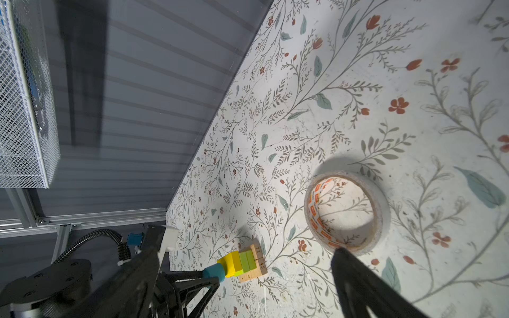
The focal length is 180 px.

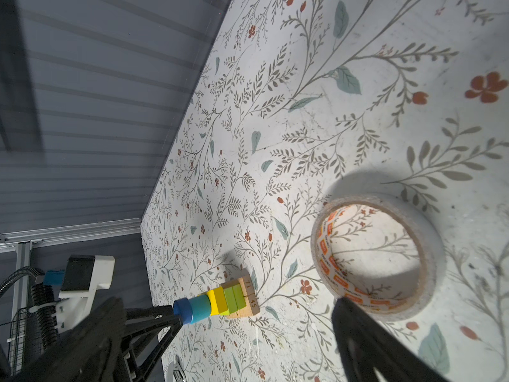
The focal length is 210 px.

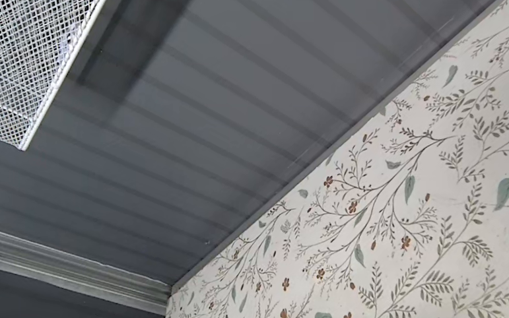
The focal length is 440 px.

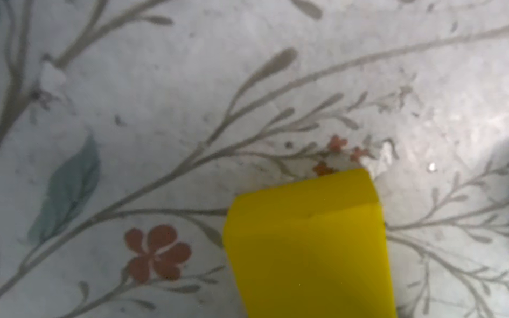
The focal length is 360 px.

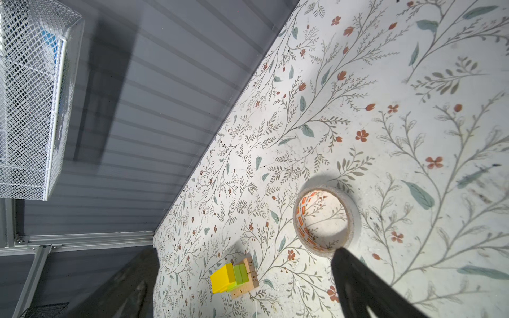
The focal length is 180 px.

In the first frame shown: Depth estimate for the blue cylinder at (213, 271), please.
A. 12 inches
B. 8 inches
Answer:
A. 12 inches
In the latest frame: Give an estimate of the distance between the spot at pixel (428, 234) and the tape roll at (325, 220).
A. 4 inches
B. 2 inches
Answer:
A. 4 inches
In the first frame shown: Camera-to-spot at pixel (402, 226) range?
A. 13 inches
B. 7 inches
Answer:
B. 7 inches
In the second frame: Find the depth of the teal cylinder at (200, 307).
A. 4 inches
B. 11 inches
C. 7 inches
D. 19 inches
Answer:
B. 11 inches
